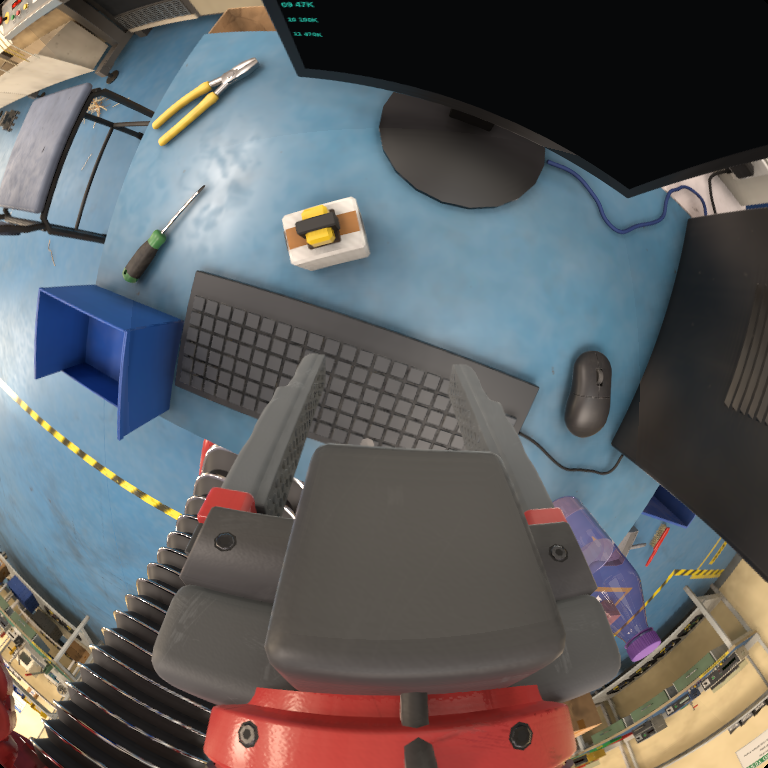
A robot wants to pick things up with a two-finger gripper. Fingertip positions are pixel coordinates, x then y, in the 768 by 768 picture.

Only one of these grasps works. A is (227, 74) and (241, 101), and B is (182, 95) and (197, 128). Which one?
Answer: B

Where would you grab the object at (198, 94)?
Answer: [[200, 81], [231, 99]]

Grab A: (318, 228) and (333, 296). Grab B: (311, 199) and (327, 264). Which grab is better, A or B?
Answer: B

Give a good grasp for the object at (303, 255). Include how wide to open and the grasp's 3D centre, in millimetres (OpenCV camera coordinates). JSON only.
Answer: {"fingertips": [[314, 195], [330, 267]], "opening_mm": 71, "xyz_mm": [-55, -138, 266]}

